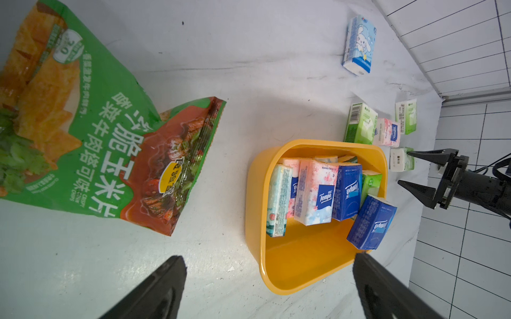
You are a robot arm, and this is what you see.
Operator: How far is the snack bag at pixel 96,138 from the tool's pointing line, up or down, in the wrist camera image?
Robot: Up by 4.9 cm.
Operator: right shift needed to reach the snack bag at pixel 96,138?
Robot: No.
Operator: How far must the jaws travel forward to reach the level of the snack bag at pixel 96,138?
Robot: Roughly 4.2 cm.
